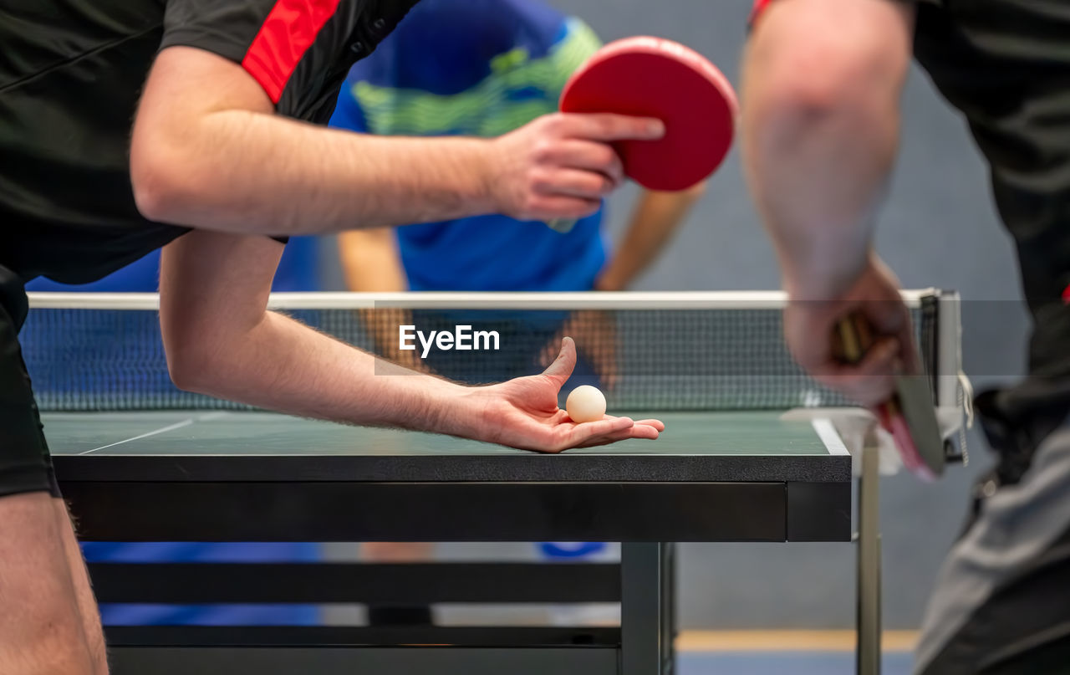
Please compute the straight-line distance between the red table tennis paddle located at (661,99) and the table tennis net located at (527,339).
0.8 m

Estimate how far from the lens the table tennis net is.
I'd estimate 2.1 m.

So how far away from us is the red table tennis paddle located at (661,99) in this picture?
It's about 1.3 m away.

